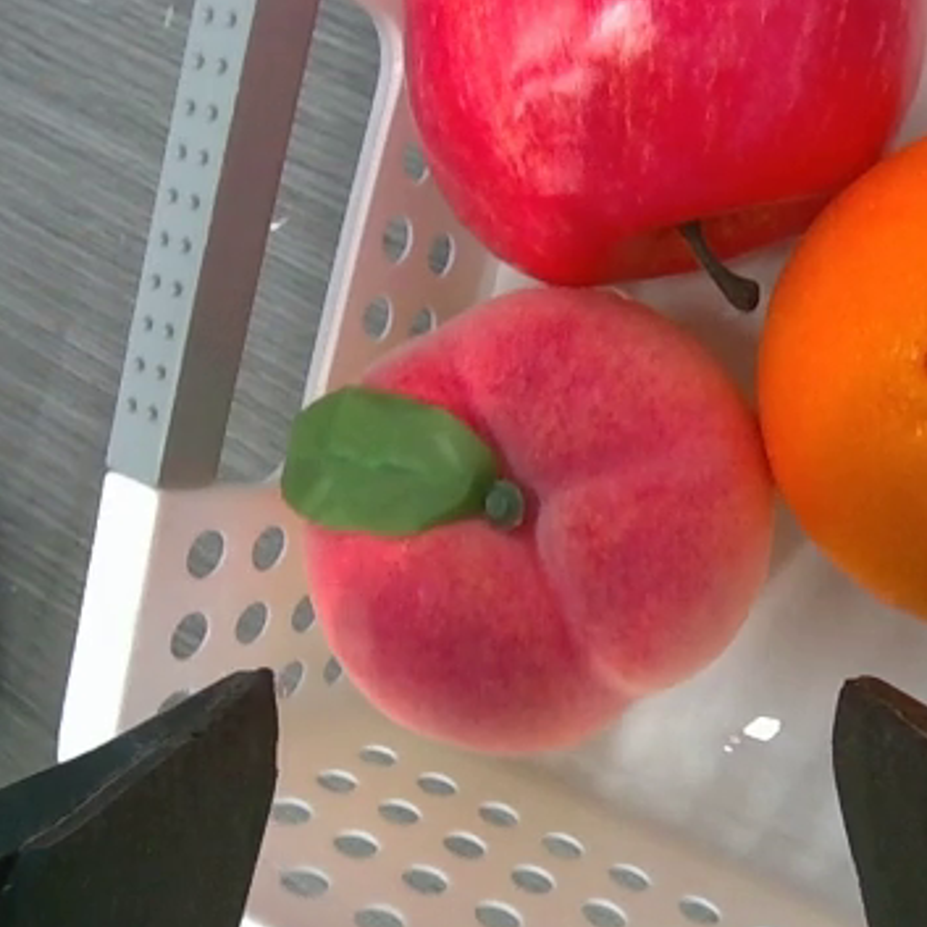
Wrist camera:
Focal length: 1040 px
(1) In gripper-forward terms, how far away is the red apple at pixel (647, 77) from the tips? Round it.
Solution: 5 centimeters
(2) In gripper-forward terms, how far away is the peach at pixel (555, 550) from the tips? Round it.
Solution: 2 centimeters
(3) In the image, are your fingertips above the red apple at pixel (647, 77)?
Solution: no
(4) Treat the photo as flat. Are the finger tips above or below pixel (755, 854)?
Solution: above
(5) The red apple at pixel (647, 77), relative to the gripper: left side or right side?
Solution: right
